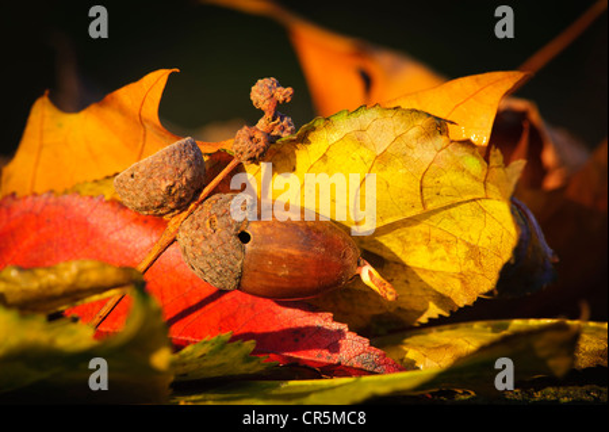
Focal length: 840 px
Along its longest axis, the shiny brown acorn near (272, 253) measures 0.03 m.
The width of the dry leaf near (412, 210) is 0.03 m.
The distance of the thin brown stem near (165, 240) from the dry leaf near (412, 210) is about 0.04 m.
